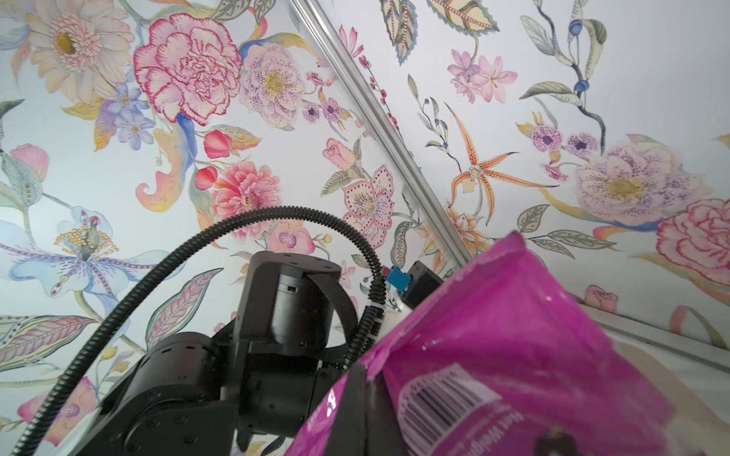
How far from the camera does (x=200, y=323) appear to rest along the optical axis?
0.49 m

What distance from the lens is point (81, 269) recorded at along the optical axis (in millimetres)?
412

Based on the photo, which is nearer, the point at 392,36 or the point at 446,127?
the point at 392,36

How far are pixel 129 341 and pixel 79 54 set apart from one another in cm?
41.0

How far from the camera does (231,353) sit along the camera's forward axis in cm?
19.2

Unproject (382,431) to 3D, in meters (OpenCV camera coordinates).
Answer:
(0.004, 0.044, 0.065)

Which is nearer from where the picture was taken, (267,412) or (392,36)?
(267,412)

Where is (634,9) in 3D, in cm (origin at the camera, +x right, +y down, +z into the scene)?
(23.0, -17.4, 23.3)

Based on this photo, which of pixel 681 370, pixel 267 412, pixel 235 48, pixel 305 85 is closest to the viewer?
pixel 267 412

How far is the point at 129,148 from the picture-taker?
41.9cm

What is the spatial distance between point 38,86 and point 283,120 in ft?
1.07

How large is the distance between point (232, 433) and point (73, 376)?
0.10 meters

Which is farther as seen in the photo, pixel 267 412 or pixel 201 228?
pixel 201 228

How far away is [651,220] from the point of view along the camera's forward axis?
1.117ft

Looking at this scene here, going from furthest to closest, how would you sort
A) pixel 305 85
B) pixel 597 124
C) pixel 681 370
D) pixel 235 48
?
pixel 305 85 → pixel 235 48 → pixel 681 370 → pixel 597 124

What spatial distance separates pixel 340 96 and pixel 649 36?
0.44 meters

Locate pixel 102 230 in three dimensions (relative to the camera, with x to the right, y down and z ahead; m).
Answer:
(-0.400, 0.003, 0.417)

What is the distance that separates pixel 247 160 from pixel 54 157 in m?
0.25

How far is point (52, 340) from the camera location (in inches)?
16.09

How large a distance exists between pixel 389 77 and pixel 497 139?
21.3 cm

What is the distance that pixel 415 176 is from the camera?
0.62 meters

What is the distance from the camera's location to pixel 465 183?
53.9cm

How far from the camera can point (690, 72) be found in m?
0.24
